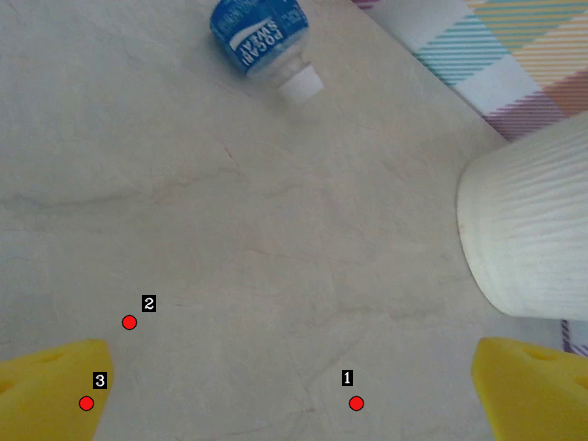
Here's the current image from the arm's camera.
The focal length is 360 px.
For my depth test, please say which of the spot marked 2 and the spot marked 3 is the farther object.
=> That's the spot marked 2.
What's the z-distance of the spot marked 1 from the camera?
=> Somewhere near 0.290 m.
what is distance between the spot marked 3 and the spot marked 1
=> Just about 0.253 m.
